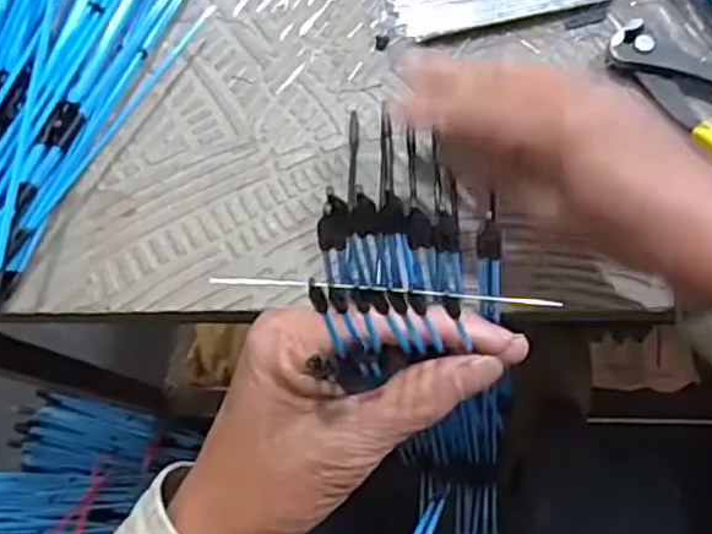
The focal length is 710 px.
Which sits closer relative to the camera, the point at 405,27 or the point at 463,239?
the point at 463,239

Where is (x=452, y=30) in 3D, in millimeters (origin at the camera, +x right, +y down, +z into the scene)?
(53, -129, 369)

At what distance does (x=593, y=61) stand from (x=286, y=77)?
164 millimetres

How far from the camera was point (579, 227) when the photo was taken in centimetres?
26.0

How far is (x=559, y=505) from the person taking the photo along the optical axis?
51.4 centimetres

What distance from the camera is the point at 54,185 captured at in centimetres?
36.0

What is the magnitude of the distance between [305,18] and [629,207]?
0.223m

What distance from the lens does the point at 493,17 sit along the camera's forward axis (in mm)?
369

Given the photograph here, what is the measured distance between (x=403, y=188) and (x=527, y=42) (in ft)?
0.356

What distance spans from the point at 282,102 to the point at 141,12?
0.096m

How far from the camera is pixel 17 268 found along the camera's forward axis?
35.2cm

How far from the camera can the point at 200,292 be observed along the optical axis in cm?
34.3

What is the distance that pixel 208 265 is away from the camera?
0.346m

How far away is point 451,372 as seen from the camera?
9.75 inches

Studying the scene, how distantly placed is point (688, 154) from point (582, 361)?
0.629 meters

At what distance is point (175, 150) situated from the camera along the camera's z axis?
14.51 inches

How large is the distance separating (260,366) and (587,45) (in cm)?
24.5

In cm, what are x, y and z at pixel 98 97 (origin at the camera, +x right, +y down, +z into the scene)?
(-13.1, -8.9, 37.1)

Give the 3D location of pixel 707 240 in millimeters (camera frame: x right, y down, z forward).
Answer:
(124, -10, 240)
